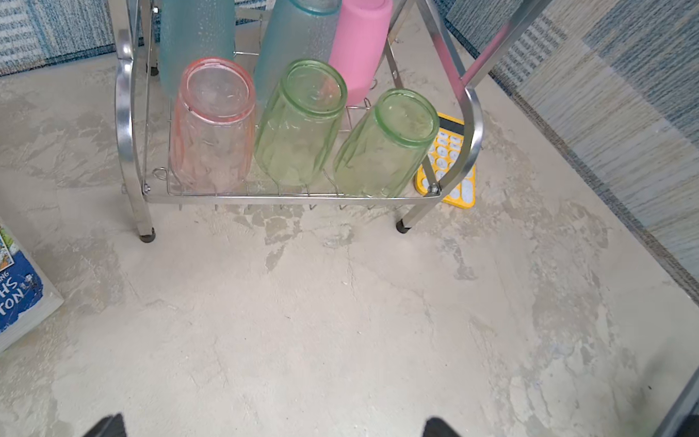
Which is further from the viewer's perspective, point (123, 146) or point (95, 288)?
point (95, 288)

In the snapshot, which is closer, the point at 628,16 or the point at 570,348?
the point at 570,348

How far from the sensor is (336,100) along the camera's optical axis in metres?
0.32

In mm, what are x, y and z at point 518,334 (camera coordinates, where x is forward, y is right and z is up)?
(466, 195, -132)

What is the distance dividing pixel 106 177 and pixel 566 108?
2.389 feet

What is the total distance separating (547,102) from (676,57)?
153 millimetres

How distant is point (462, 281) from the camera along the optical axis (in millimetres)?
468

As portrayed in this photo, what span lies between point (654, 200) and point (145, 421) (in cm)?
76.9

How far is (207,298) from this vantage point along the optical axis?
328 mm

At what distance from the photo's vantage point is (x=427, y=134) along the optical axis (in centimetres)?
35.1

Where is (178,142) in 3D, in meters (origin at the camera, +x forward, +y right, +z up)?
(0.284, -0.151, 0.063)

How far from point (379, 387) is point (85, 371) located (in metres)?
0.28

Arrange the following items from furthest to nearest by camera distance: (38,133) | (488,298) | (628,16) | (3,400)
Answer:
(628,16)
(488,298)
(38,133)
(3,400)

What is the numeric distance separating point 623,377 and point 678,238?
0.27 meters

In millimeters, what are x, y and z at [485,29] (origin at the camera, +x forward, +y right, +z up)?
(743, 240, 327)

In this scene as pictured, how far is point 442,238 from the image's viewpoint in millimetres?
489

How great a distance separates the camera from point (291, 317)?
356 mm

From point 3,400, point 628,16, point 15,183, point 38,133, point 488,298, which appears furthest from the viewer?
point 628,16

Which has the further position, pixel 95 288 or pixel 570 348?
pixel 570 348

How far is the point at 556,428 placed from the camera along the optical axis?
16.83 inches

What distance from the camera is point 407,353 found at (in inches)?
15.49

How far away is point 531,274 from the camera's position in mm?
520

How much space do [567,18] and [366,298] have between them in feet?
1.80
